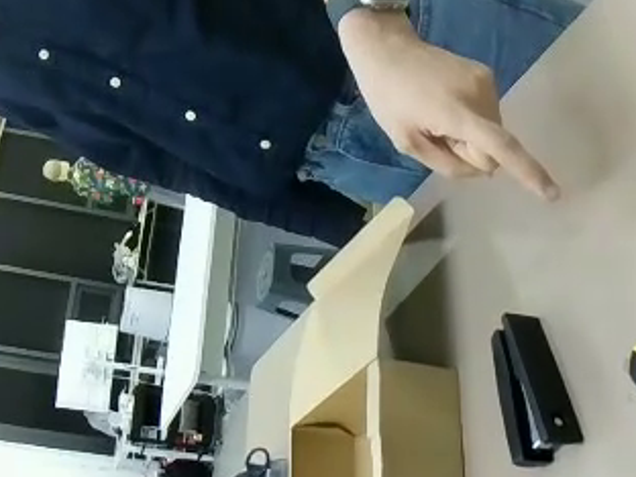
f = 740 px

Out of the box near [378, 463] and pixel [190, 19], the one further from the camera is pixel [190, 19].
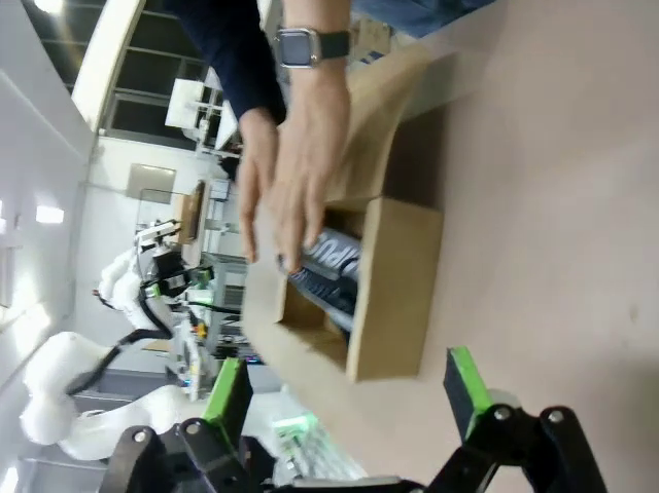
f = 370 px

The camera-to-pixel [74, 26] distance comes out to 4.233 m.
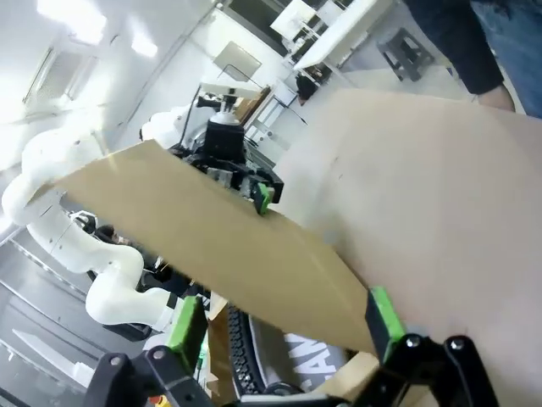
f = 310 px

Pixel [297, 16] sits 3.964 m from the camera.
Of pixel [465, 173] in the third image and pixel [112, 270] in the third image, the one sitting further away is pixel [112, 270] in the third image.
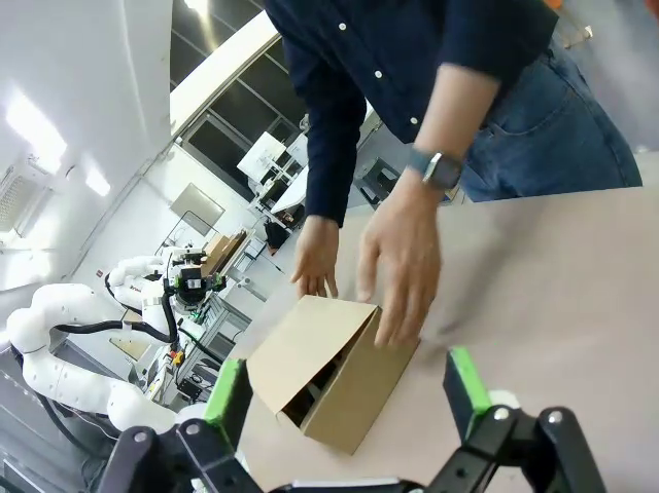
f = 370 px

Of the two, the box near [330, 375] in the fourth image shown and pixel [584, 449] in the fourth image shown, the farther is the box near [330, 375] in the fourth image shown.
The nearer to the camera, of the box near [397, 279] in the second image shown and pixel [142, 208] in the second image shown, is the box near [397, 279] in the second image shown.
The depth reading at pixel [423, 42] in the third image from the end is 0.439 m.
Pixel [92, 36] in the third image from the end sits 4.453 m from the camera.
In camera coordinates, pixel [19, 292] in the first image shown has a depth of 6.753 m.
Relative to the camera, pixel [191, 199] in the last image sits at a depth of 5.952 m.
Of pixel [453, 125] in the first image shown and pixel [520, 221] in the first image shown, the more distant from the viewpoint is pixel [520, 221] in the first image shown.
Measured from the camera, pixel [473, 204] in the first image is 0.714 m away.
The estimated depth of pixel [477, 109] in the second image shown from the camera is 0.350 m.
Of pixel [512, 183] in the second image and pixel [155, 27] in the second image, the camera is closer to pixel [512, 183] in the second image.
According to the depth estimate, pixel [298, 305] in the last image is 0.662 m from the camera.
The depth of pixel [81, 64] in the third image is 2.381 m.
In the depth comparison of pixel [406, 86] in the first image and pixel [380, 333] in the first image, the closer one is pixel [406, 86] in the first image.
